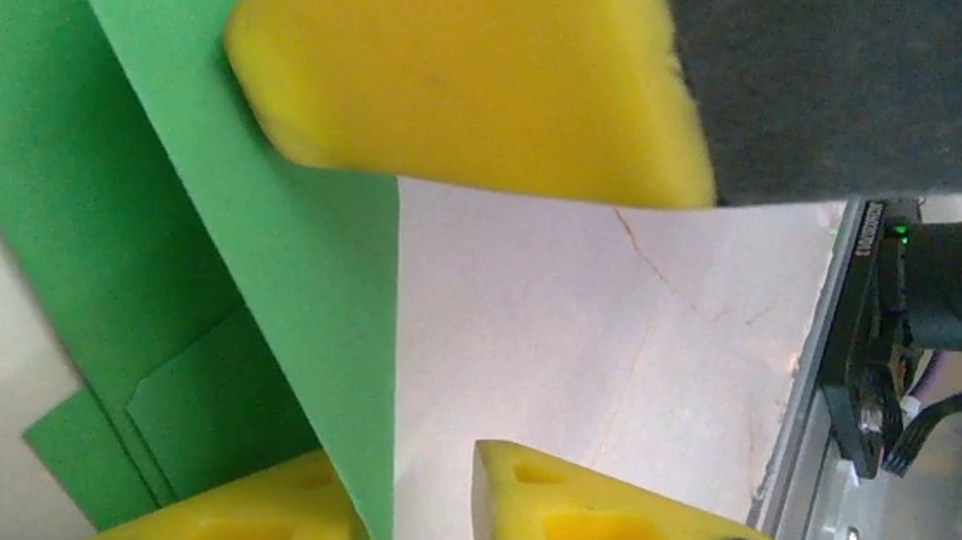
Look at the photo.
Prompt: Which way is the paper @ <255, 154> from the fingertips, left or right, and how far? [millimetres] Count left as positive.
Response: 17

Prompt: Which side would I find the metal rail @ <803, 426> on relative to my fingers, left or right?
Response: right

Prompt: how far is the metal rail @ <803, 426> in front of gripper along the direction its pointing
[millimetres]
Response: 133

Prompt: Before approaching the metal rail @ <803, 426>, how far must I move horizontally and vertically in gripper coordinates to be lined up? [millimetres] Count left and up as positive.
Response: (-150, -113)

